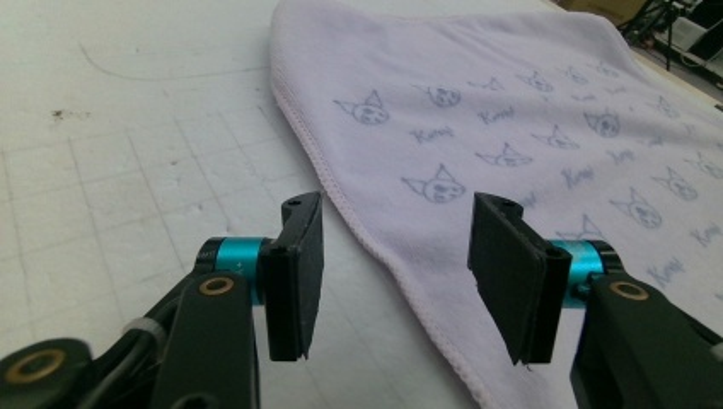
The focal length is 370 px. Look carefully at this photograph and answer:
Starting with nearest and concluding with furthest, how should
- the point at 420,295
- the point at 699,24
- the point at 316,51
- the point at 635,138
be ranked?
1. the point at 420,295
2. the point at 316,51
3. the point at 635,138
4. the point at 699,24

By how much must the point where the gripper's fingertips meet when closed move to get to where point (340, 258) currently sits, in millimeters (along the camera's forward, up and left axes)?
(25, -13, 18)

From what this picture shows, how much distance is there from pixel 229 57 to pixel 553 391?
0.715 ft

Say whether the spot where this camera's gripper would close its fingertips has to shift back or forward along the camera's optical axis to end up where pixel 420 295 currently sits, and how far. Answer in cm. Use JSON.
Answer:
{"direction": "forward", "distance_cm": 2.1}

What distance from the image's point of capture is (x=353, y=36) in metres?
0.260

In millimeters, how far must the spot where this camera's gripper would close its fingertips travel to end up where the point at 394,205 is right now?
52

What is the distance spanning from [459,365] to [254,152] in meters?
0.118

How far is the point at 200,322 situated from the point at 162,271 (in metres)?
0.071

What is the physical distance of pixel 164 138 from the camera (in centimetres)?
15.5

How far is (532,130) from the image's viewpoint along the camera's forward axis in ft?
0.782

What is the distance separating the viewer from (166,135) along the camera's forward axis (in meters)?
0.157

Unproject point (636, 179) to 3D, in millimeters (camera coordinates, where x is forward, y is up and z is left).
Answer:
(231, 16, -173)

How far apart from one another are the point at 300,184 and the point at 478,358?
0.095 metres

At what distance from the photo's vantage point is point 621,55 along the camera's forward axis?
36.6 centimetres

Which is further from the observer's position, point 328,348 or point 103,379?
point 328,348

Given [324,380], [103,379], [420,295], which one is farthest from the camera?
[420,295]

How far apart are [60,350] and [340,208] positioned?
10.8 centimetres

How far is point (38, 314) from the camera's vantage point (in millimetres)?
102

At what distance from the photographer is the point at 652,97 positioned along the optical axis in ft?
1.085

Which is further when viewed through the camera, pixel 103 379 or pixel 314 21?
pixel 314 21

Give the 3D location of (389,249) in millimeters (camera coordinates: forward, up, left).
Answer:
(147, -18, -11)

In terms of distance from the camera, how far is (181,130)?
6.34 inches

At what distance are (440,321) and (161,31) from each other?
0.211m

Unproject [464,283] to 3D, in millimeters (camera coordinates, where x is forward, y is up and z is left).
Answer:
(146, -31, -40)

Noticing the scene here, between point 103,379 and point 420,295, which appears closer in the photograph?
point 103,379

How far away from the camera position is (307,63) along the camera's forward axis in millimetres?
217

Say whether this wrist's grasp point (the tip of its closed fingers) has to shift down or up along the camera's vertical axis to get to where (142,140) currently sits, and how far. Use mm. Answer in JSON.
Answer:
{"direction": "up", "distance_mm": 34}
